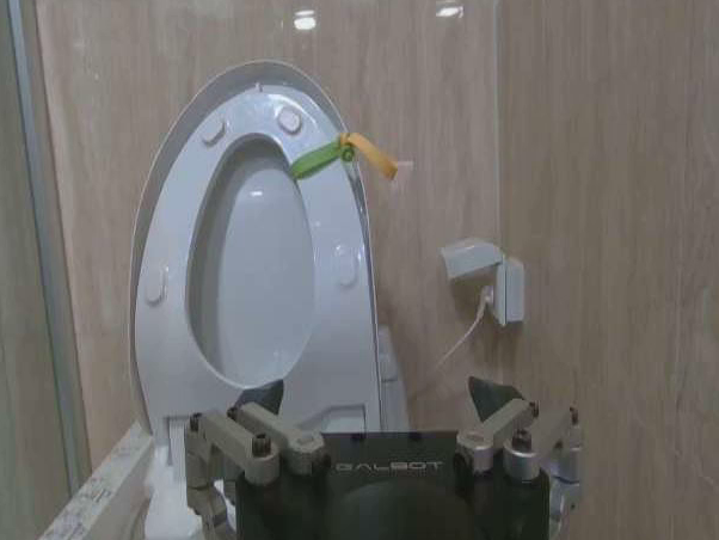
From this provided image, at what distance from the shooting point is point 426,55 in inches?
34.81

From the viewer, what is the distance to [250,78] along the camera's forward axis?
0.66 meters

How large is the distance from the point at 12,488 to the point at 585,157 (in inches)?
49.15

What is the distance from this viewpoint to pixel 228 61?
2.926 ft

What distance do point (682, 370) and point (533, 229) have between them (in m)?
0.38

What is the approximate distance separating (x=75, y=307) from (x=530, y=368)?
3.560 feet

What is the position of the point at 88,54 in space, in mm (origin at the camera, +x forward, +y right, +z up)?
(905, -643, 384)

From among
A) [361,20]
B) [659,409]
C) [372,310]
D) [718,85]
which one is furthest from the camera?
[361,20]

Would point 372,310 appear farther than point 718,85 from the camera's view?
Yes

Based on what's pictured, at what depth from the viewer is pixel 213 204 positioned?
2.066ft

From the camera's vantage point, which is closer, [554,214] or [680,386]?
[680,386]

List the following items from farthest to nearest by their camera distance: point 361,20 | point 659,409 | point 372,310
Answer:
point 361,20 > point 372,310 > point 659,409

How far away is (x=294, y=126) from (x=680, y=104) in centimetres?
48.8

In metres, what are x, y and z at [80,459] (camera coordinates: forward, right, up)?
(0.982, -0.722, -0.366)

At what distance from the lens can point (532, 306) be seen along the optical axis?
741 mm

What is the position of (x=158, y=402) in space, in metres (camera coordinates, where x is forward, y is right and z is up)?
(0.604, -0.319, -0.156)

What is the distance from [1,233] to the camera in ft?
2.78

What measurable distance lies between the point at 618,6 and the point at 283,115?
0.47 meters

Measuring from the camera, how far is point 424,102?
895 mm

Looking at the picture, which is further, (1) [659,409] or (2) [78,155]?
(2) [78,155]

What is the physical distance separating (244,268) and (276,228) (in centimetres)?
7.4

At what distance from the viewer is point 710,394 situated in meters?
0.34

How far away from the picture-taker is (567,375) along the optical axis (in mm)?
610
